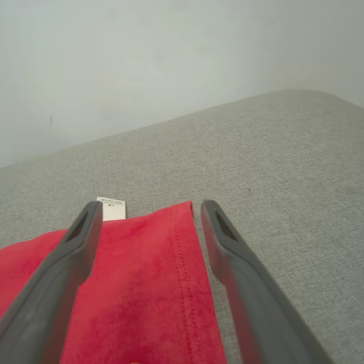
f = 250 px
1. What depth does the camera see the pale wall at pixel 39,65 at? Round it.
41 cm
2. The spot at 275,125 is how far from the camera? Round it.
29 cm
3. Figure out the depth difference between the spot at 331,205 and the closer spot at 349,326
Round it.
6 cm
